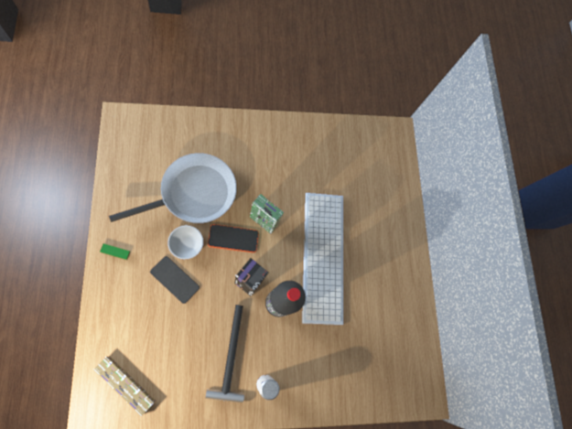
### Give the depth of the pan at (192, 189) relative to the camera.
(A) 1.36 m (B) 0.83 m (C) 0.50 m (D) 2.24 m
A

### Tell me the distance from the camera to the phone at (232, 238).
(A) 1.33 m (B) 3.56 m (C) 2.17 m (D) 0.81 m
A

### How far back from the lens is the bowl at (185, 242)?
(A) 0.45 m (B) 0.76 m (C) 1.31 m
C

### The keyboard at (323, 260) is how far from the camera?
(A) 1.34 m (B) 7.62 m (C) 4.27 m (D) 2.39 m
A

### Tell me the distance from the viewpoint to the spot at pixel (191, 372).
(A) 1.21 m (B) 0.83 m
A

